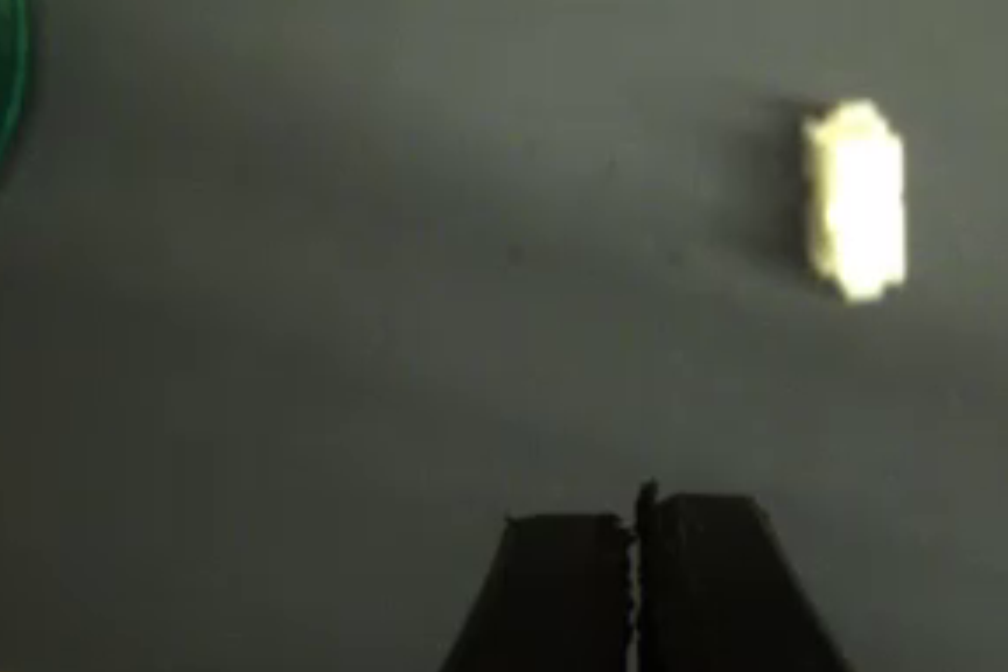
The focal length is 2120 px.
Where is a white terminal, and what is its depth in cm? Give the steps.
Location: (855, 166)
Endpoints: (852, 102), (859, 298)
Size in the image = sqrt((859 - 852)**2 + (298 - 102)**2) = 196 px
Real size ~ 2.6 cm
Depth = focal length * real size / size in the image = 2120 * 2.6 / 196 = 28.1 cm
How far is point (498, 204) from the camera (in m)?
0.282
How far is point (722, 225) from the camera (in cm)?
28.6
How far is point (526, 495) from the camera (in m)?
0.294
